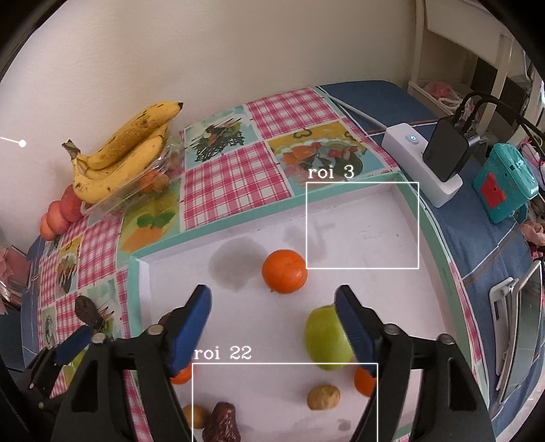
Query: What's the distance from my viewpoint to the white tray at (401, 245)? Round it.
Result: 7 inches
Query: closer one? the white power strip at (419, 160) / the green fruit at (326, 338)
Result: The green fruit
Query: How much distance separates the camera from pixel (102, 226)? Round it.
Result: 11 inches
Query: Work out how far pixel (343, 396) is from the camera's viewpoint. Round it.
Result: 5 inches
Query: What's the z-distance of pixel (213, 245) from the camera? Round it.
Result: 8 inches
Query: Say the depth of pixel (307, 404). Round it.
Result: 5 inches
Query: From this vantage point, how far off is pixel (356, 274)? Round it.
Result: 7 inches
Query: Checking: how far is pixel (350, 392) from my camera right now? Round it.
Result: 5 inches
